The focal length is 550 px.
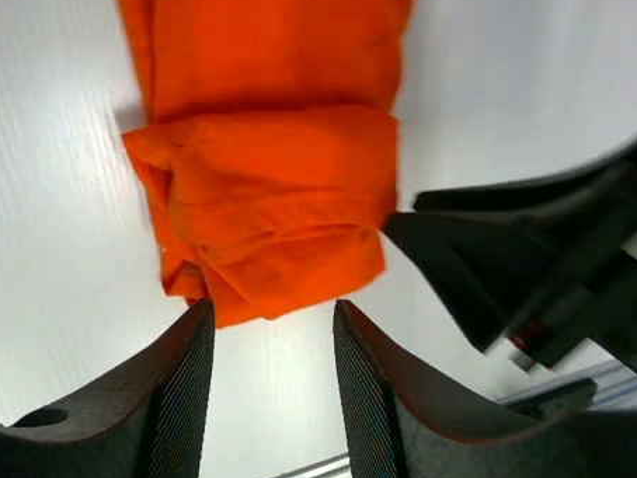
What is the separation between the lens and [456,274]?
257 millimetres

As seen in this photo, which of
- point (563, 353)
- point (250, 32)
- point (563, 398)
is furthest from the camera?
point (563, 398)

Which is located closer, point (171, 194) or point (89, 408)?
point (89, 408)

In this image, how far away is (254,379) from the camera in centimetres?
39.3

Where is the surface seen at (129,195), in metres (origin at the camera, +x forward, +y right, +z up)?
(0.288, -0.101, 0.023)

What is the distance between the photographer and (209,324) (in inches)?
5.03

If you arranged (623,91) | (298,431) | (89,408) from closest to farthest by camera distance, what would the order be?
(89,408) → (623,91) → (298,431)

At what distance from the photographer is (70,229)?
28.4 centimetres

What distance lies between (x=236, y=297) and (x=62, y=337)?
108 mm

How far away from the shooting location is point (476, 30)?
1.061 ft

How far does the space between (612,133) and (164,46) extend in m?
0.331

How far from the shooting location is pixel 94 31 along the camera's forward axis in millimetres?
243

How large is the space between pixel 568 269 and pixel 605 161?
59 millimetres

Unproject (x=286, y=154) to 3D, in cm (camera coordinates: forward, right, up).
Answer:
(27.3, -1.6, 4.2)

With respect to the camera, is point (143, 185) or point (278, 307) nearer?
point (143, 185)

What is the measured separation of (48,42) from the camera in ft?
0.779

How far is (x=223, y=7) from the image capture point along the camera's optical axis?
24.6cm

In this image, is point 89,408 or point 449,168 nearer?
point 89,408

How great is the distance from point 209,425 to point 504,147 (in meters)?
0.285

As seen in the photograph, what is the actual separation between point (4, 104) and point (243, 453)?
1.012ft

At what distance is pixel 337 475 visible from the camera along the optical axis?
19.40 inches

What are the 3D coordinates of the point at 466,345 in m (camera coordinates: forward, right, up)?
(0.474, 0.125, -0.090)
